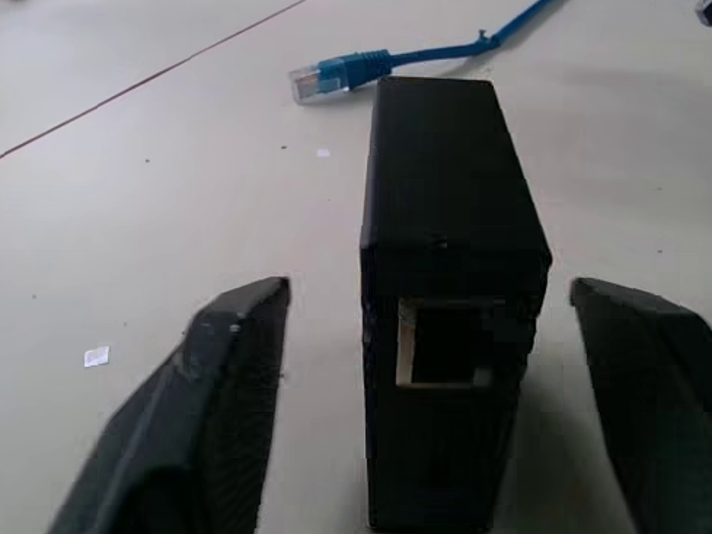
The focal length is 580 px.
Of the point at (x=337, y=525) and the point at (x=318, y=131), which lies nearer to the camera? Return JSON.
=> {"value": "point at (x=337, y=525)"}
Of the point at (x=559, y=517) and the point at (x=262, y=70), which lies nearer to the camera? Return JSON.
=> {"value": "point at (x=559, y=517)"}
Of the point at (x=411, y=498) and the point at (x=29, y=352), which lies nearer to the camera? Return JSON.
=> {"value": "point at (x=411, y=498)"}
